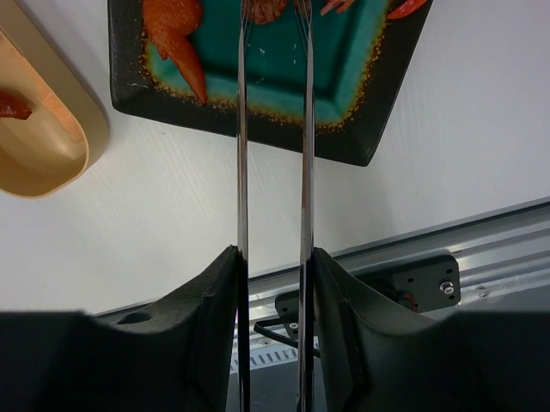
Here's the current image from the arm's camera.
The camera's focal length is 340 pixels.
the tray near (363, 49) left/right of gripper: right
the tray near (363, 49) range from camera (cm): 24.0
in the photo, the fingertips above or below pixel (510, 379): above
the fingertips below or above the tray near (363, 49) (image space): below
